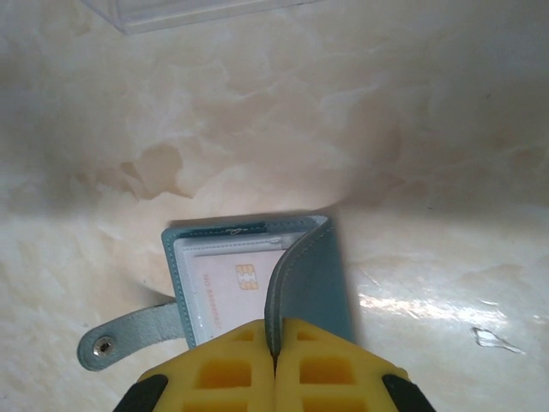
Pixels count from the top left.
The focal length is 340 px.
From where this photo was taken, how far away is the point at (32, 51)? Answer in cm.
17.9 cm

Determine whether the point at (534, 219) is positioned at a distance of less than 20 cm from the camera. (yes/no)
Yes

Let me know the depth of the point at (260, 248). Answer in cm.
14.3 cm

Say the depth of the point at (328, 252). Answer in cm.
13.7 cm

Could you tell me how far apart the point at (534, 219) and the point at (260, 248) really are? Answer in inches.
3.9 in

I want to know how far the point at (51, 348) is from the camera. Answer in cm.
24.7 cm

